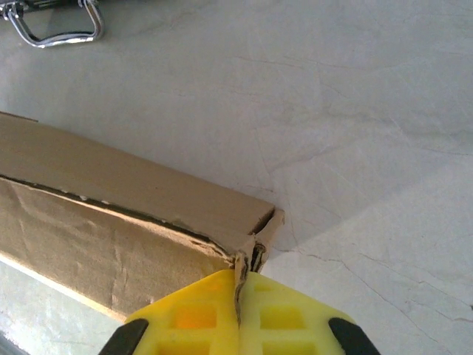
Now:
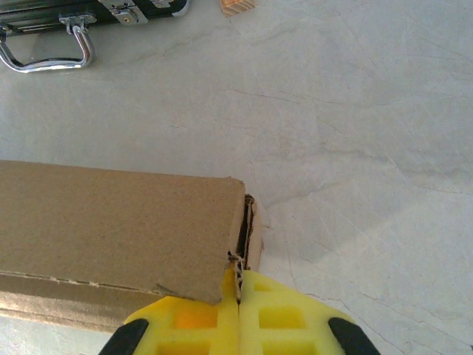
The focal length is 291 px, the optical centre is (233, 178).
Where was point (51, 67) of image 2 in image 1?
[66, 41]
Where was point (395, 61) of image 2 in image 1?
[402, 21]
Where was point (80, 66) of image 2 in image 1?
[92, 38]
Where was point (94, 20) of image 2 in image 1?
out of view
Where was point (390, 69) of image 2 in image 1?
[397, 29]
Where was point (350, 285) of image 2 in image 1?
[351, 247]
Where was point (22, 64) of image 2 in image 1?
[39, 39]
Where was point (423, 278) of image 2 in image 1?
[424, 240]
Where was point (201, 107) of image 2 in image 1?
[207, 75]
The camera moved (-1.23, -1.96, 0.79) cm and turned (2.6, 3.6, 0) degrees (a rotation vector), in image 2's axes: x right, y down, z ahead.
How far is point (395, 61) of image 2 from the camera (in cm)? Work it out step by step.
In image 1: (402, 21)
Lens distortion: small
Without the rotation = (402, 21) rotated by (-2.6, -3.6, 0) degrees = (375, 42)
Shift in x = 375 − 395 = -20 px
Pixels from centre = 375 − 233 = 142 px
Depth = (focal length × move right − pixels from centre × move ahead) ÷ shift = (291 × (-1.23) − 142 × 0.79) ÷ (-20) = (-357.93 − 112.18) ÷ (-20) = -470.11 ÷ (-20) = 23.5 cm
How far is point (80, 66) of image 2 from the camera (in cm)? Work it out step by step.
In image 1: (92, 38)
Lens distortion: small
Without the rotation = (92, 38) rotated by (-2.6, -3.6, 0) degrees = (72, 50)
Shift in y = 50 − 66 = -16 px
Pixels from centre = 50 − 178 = -128 px
Depth = (focal length × move down − pixels from centre × move ahead) ÷ shift = (291 × (-1.96) − (-128) × 0.79) ÷ (-16) = (-570.36 − (-101.12)) ÷ (-16) = -469.24 ÷ (-16) = 29.3 cm
